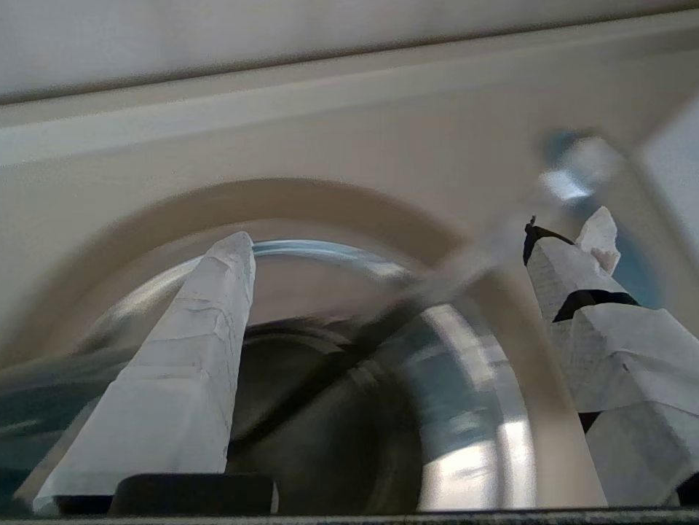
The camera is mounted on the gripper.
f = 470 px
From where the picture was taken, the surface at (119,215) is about 25.6 cm away.
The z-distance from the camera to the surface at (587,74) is 33.9 cm.
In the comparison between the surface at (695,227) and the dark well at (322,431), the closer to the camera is the dark well at (322,431).
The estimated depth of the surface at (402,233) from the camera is 27.7 cm.
